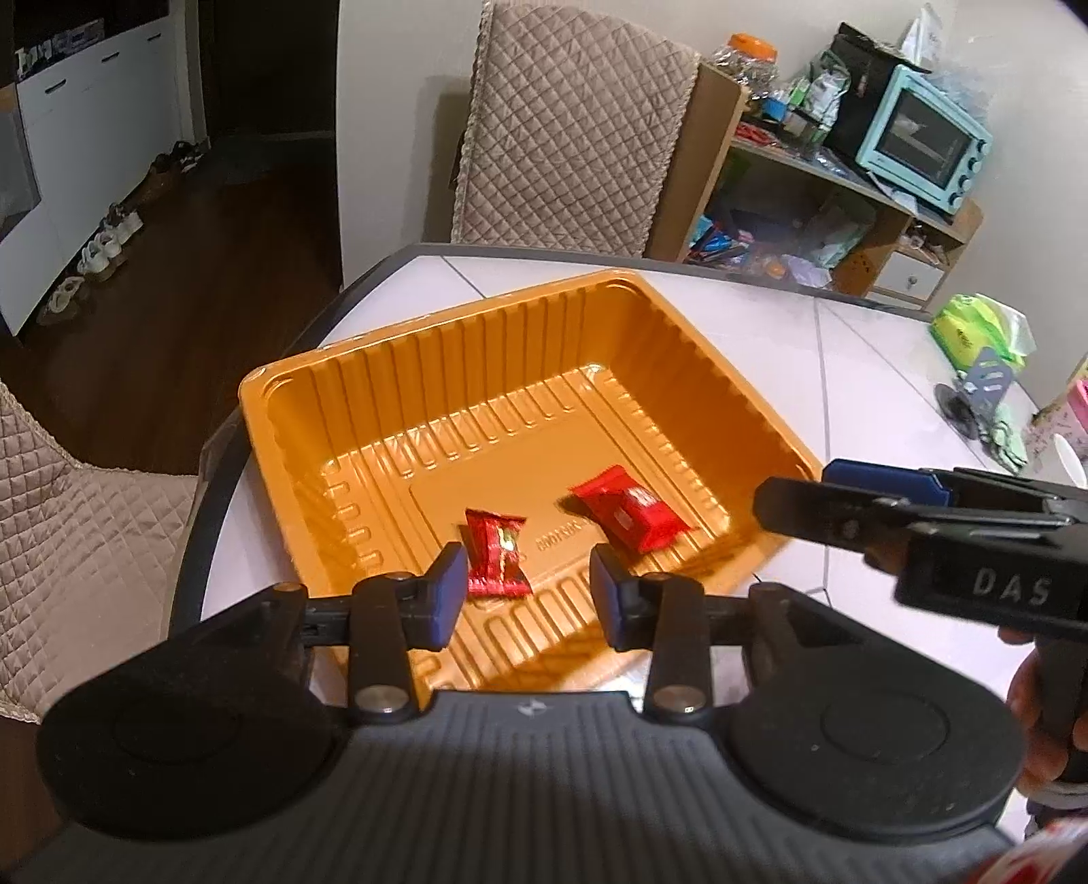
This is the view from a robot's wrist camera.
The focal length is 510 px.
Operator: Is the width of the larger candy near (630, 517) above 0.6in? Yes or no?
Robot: Yes.
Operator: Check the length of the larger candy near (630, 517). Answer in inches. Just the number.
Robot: 2.3
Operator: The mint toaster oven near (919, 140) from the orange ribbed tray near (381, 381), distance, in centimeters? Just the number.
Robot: 138.6
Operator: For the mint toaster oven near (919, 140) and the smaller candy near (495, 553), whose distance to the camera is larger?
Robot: mint toaster oven
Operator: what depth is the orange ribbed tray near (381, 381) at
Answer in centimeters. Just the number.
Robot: 28.3
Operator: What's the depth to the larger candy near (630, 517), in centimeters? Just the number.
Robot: 27.3
